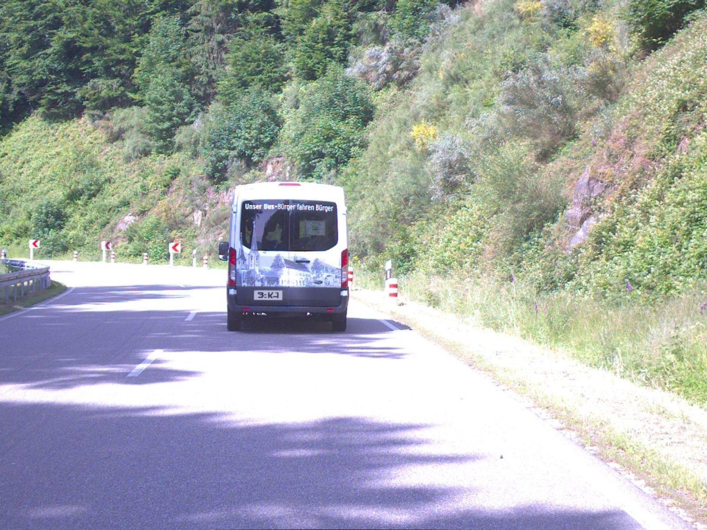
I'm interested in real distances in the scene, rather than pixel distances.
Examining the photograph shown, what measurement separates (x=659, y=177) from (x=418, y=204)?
93.2ft

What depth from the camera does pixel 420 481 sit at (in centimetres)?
961

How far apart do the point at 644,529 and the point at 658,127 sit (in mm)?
23066

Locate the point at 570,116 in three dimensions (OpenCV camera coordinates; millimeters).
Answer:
(5435, -3701, 37986)

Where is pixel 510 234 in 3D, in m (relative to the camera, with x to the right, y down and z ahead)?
(4.00, -0.77, 38.65)

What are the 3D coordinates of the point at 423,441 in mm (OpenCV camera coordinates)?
(531, 1327, 11440)

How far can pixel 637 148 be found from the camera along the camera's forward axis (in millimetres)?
31089

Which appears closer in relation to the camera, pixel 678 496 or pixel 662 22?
pixel 678 496

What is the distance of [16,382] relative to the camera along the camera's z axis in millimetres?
15940

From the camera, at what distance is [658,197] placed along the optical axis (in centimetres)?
2779

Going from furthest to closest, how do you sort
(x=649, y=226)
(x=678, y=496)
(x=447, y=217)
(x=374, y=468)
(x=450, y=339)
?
(x=447, y=217)
(x=649, y=226)
(x=450, y=339)
(x=374, y=468)
(x=678, y=496)

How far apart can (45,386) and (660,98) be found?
19.4m

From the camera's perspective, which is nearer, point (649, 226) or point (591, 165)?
point (649, 226)

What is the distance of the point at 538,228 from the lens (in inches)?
1341

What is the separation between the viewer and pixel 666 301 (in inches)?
889

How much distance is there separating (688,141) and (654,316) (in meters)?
8.22

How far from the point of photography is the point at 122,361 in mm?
18719

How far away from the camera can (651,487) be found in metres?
9.74

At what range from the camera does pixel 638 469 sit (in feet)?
33.8

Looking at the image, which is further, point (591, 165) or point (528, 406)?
point (591, 165)

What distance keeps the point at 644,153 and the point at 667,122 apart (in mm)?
1008

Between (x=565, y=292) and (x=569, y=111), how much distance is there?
35.0 feet

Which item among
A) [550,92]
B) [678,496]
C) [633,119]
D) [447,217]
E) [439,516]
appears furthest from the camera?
[447,217]
